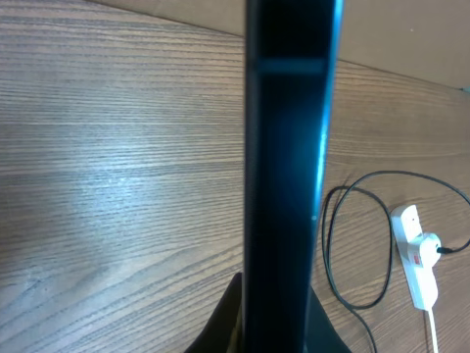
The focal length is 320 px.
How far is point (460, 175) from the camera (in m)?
0.788
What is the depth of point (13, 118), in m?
0.264
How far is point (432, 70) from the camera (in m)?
0.638
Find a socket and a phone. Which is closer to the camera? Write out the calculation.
Socket: at (417, 264), depth: about 56.7 cm
Phone: at (287, 146), depth: about 4.8 cm
Comparison: 4.8 < 56.7
Closer: phone
